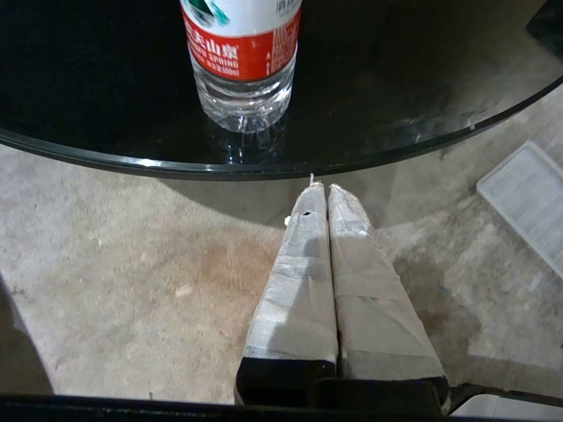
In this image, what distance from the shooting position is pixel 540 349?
26.04 inches

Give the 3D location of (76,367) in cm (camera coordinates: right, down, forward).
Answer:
(-32.8, 25.0, 60.6)

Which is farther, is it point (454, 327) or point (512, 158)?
point (512, 158)

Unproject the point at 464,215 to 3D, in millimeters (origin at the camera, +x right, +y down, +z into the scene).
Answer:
(362, 8, 745)

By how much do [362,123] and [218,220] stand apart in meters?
0.46

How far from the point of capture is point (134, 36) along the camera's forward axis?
305 millimetres

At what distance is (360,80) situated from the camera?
0.30m

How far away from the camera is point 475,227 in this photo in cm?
73.7

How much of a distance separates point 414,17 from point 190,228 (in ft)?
1.66

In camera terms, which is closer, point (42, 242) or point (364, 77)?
point (364, 77)

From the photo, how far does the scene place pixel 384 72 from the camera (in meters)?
0.31

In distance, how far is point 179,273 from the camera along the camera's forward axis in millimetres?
669

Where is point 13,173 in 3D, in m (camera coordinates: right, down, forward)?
(-0.499, -0.070, 0.716)

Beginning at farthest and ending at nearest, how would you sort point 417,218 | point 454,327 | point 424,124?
point 417,218 > point 454,327 > point 424,124

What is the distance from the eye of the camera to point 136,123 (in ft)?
0.90

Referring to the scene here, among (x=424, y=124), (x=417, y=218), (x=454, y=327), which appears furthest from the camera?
(x=417, y=218)

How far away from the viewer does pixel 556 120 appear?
2.771 feet

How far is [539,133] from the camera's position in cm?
82.8

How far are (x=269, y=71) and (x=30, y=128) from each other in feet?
0.58

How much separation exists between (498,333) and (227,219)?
1.746 ft

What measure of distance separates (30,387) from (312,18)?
664mm

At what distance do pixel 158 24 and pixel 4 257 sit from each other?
56.4cm

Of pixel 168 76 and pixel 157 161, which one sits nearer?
pixel 157 161
